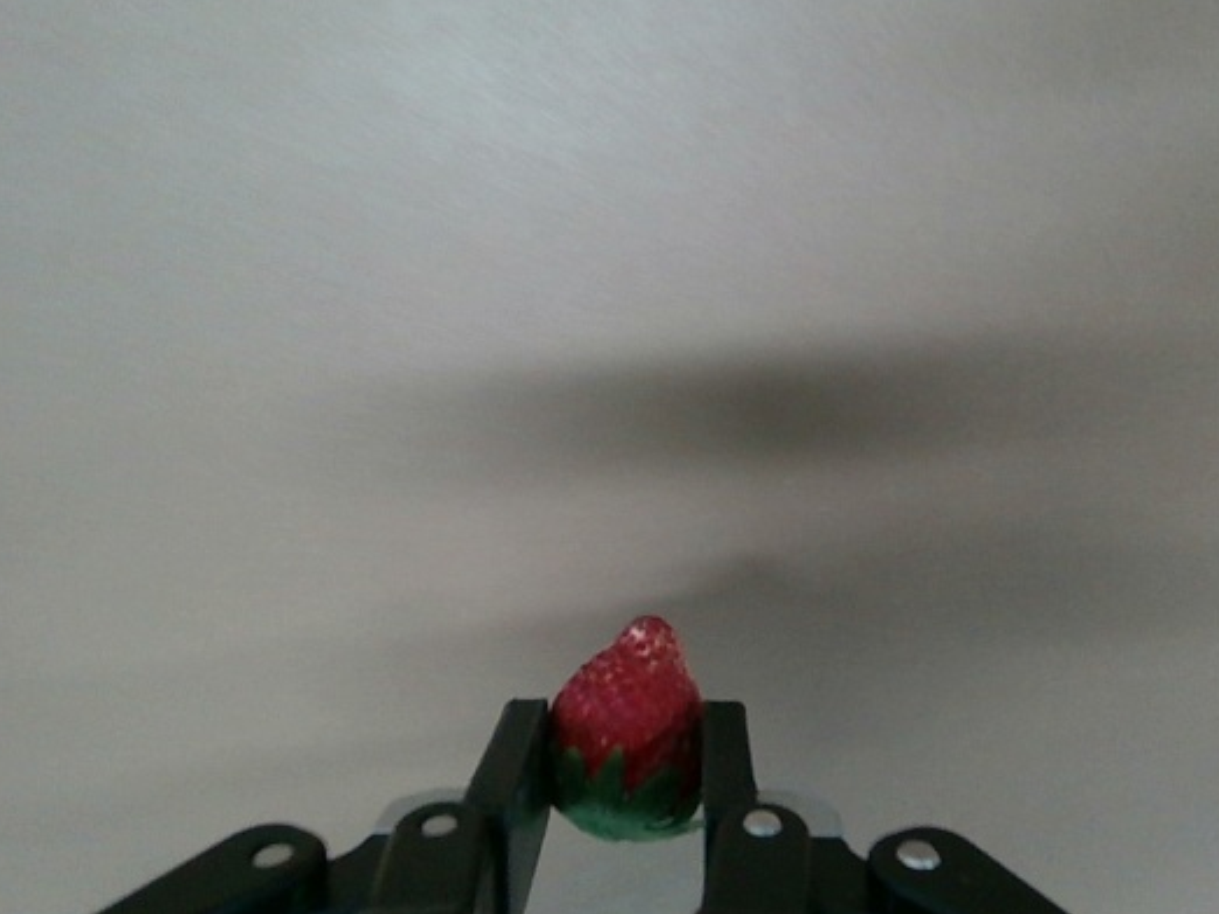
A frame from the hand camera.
Looking at this photo, what's the depth of the strawberry at column 628, row 716? (in cm) No need to be exact.
15 centimetres
